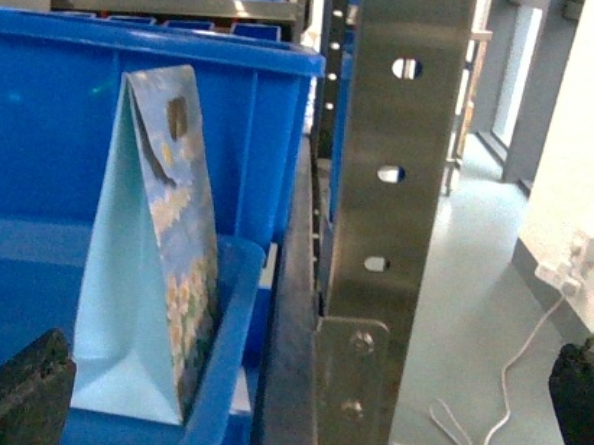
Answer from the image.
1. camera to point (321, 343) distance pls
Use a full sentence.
The camera sees point (321, 343) at a depth of 32.4 centimetres.
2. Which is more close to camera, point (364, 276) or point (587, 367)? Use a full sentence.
In the depth comparison of point (364, 276) and point (587, 367), the closer one is point (587, 367).
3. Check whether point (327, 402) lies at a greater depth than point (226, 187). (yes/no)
No
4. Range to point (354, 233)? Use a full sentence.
By my estimate, point (354, 233) is 29.4 centimetres from the camera.
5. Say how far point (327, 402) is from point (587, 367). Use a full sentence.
The vector from point (327, 402) to point (587, 367) has a length of 26.7 centimetres.
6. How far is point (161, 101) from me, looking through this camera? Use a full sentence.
The depth of point (161, 101) is 24.9 centimetres.
